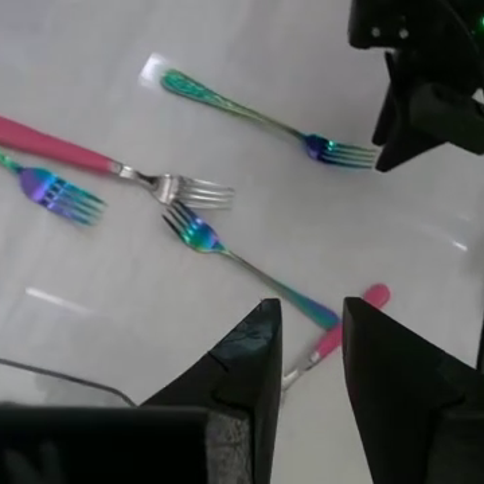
Input: fingertips to the teal-handled fork at 49,190 under 20 inches? (Y/N)
Output: Y.
Input: Which way, and how far, should the hand shift sideways to be centered on the teal iridescent fork at 188,226? Tell me briefly.
Output: For the teal iridescent fork at 188,226: 2.9 inches left.
Input: how much further forward from the gripper tips to the teal iridescent fork at 188,226
Tell me briefly.
Output: Roughly 9.4 inches.
